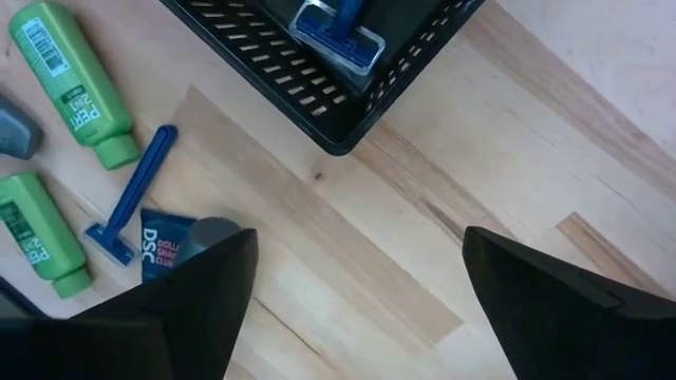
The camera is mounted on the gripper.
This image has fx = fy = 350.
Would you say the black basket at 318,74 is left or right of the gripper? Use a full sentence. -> Relative to my fingers, the black basket at 318,74 is on my left.
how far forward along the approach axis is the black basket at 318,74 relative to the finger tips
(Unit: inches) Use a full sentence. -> Along where the gripper points, the separation between its tips and the black basket at 318,74 is 3.3in.
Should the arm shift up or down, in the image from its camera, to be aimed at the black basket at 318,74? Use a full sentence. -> In the wrist camera frame, the gripper points at the black basket at 318,74 by going up.
